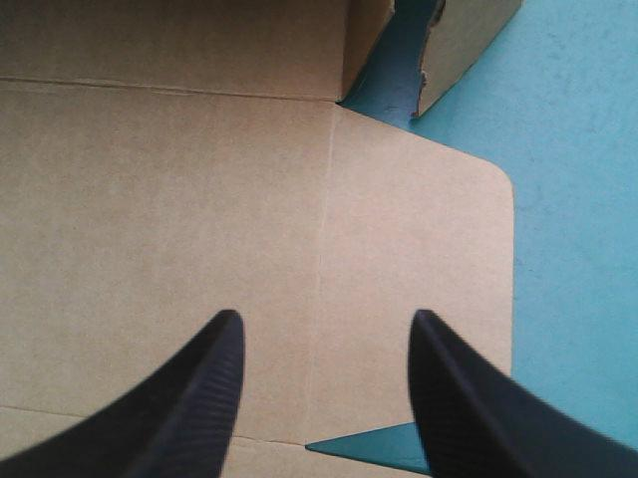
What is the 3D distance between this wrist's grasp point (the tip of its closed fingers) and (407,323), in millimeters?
139

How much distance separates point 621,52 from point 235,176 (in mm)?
222

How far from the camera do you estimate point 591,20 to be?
0.906ft

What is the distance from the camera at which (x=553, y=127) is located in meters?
0.267

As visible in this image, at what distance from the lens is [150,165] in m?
0.274

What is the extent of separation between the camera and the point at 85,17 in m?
0.291

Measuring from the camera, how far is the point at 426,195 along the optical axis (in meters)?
0.264

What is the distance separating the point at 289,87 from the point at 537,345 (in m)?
0.188

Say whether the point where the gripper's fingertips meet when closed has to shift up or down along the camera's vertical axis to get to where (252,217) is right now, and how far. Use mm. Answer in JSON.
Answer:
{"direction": "up", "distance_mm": 31}

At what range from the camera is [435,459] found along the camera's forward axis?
0.331ft

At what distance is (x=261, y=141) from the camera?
0.273m

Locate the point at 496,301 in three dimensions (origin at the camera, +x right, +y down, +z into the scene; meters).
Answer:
(0.091, 0.044, 0.252)

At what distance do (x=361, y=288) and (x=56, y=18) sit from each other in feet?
0.776

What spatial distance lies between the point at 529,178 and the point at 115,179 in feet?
0.736

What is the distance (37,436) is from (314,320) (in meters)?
0.153

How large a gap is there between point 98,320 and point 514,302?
216 millimetres

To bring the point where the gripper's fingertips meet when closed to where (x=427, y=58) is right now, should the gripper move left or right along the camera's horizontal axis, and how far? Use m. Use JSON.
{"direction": "right", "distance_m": 0.045}

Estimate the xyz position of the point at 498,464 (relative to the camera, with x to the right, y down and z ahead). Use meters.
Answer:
(0.024, 0.033, 0.066)

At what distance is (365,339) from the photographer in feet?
0.827

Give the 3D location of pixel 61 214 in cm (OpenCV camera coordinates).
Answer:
(-14.0, -0.1, 27.1)

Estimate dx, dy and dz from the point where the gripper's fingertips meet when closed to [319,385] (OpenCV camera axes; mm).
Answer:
(-1, 54, 127)

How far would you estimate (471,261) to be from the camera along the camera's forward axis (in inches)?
10.11
